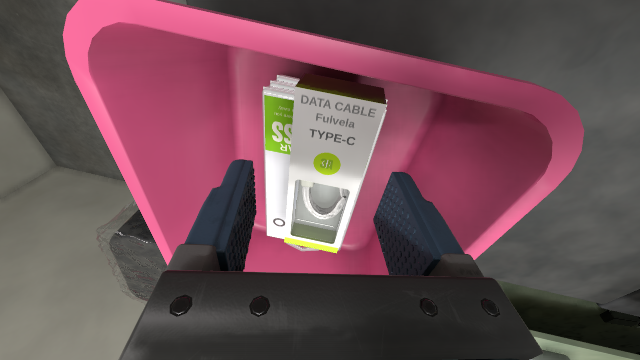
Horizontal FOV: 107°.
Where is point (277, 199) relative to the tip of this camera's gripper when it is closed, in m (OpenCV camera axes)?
(-0.042, 0.012, 0.102)

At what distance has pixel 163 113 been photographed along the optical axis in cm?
14.2

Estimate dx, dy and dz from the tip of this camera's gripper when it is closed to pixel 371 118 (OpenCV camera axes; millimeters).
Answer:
(30, -43, 7)

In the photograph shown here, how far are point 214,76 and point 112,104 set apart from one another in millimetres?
81

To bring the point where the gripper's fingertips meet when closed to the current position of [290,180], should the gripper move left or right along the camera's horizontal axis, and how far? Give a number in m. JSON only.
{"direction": "left", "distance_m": 0.022}

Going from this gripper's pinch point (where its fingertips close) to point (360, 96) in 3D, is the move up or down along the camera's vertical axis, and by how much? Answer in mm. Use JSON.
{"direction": "up", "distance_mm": 55}

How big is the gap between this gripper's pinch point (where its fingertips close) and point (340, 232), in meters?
0.089

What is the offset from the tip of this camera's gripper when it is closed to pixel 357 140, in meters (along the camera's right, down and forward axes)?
(0.023, -0.032, 0.017)

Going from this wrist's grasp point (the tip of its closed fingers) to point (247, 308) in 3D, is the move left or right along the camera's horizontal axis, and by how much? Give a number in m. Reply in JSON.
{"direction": "left", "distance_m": 0.017}

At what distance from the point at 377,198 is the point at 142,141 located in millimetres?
214

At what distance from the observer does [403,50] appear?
172 mm

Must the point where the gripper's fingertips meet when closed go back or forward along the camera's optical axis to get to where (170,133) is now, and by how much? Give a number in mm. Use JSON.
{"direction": "forward", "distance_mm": 21}

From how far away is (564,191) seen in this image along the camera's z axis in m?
0.227

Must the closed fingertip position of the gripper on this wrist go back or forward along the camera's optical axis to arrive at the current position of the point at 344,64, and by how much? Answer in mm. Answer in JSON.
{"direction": "back", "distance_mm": 49}

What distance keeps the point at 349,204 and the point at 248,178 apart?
0.323 feet

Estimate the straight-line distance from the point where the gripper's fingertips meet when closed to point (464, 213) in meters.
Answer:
0.087

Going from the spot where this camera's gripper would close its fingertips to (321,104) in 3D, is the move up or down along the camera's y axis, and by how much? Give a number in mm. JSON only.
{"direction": "up", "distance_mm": 51}

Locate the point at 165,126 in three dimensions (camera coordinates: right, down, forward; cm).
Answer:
(-9.6, -3.3, 14.7)

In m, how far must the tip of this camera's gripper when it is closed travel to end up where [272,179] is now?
0.097

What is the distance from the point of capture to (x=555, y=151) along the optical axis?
3.59 inches
